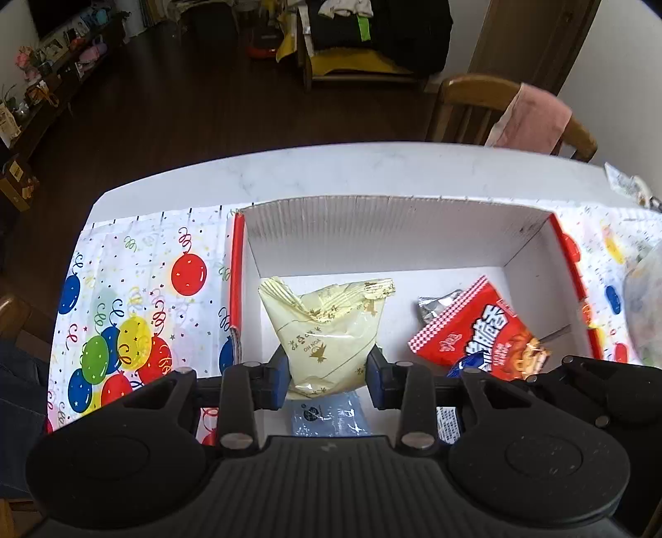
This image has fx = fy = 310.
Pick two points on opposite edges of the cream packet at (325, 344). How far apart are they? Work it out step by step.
Physical size ≈ 5.2 cm
Opposite edges: (325, 394), (326, 287)
Apparent size = √((326 − 325)² + (394 − 287)²) = 107 px
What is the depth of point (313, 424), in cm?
21.7
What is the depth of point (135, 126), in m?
1.522
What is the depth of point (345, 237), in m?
0.254
